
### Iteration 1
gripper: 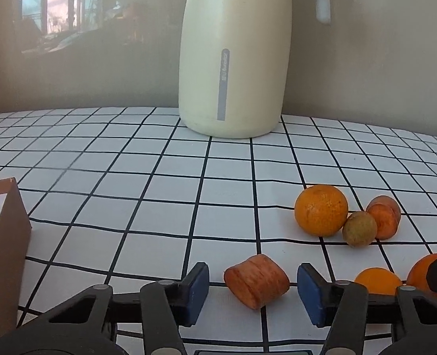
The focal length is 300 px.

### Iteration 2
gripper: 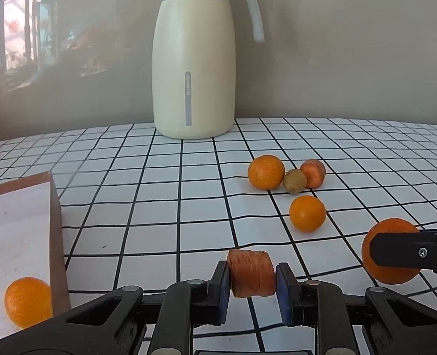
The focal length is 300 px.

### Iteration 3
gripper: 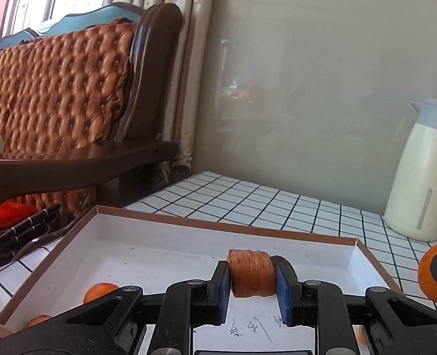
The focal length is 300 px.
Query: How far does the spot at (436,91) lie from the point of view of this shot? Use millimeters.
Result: Estimated at 505 millimetres.
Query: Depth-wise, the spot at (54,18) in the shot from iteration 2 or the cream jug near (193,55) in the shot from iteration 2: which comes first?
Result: It's the cream jug near (193,55) in the shot from iteration 2.
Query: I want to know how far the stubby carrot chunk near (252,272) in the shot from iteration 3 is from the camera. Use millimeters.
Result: Roughly 131 millimetres from the viewpoint.
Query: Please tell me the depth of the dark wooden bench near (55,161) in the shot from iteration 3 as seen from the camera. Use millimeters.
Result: The camera is 377 millimetres from the dark wooden bench near (55,161) in the shot from iteration 3.
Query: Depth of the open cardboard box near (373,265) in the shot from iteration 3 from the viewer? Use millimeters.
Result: I'd say 286 millimetres.
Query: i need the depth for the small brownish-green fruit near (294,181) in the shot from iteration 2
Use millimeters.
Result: 291 millimetres.
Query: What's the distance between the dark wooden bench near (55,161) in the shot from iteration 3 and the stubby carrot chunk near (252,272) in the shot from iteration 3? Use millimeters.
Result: It's about 355 millimetres.
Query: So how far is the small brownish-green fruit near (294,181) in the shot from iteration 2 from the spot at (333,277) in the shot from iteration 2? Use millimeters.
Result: approx 118 millimetres
